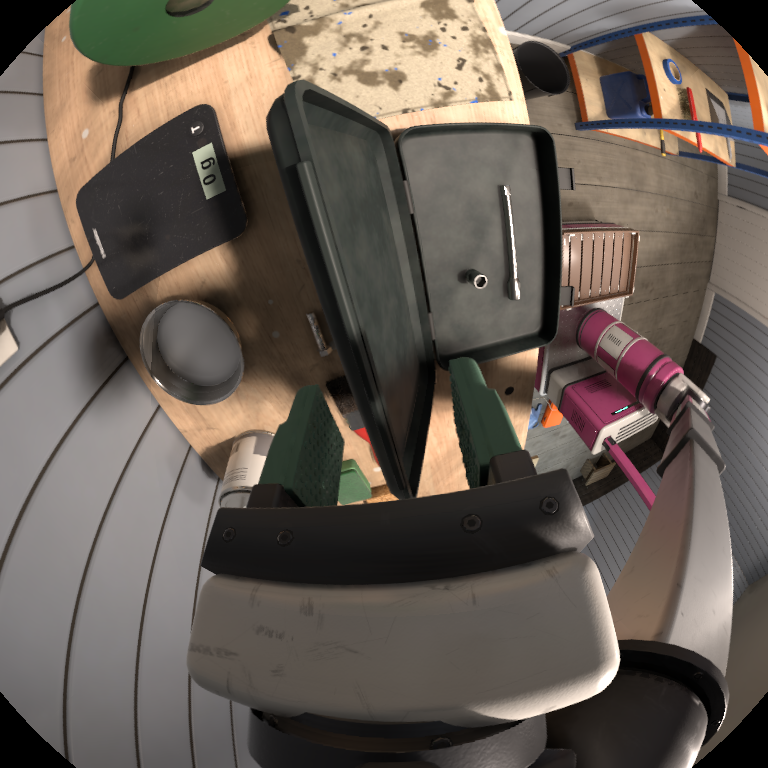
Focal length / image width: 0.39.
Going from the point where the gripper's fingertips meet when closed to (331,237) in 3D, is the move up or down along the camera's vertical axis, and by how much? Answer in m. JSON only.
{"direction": "up", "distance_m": 0.070}

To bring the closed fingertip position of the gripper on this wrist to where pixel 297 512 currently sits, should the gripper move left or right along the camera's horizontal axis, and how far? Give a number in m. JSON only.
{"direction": "left", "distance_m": 0.025}

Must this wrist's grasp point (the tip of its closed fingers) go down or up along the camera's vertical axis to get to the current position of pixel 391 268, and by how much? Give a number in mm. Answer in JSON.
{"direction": "up", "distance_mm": 115}

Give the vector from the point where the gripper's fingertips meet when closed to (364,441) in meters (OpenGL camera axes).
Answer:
(-0.036, -0.087, -0.360)

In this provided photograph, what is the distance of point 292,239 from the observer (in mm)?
293

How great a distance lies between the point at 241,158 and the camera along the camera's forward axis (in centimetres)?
22.6

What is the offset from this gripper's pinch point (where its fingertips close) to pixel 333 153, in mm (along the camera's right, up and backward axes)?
(-34, 152, -12)

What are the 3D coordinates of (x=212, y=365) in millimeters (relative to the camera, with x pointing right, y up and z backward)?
(-230, 25, -352)

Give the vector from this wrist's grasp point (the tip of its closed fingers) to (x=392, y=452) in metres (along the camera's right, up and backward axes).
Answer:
(0.002, -0.035, -0.057)

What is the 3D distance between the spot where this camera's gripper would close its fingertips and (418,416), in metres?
0.201

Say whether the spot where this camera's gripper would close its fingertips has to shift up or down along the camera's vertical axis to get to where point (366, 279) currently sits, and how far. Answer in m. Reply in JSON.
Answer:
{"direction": "up", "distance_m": 0.082}

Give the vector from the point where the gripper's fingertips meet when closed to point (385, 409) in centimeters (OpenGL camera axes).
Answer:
(-0.2, -0.5, -4.1)

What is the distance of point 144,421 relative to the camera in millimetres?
344

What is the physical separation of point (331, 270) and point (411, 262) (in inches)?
7.87

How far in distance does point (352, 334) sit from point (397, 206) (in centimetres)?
19.7

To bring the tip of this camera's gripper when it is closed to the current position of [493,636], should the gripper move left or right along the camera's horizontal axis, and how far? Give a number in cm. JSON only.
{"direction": "right", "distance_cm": 1.6}

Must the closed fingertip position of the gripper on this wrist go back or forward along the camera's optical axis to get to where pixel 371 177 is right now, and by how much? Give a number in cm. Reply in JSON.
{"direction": "forward", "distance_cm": 7.9}

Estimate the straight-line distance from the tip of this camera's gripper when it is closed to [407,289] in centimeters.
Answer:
21.0

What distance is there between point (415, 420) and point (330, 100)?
0.966ft

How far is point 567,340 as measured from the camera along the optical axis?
122.4 centimetres
